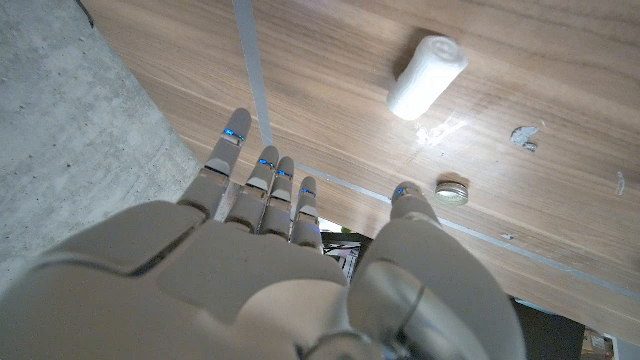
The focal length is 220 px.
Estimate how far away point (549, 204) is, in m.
0.259
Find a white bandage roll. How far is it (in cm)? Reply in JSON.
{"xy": [438, 61], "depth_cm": 14.3}
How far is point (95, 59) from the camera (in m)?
0.297
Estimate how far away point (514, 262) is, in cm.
42.4
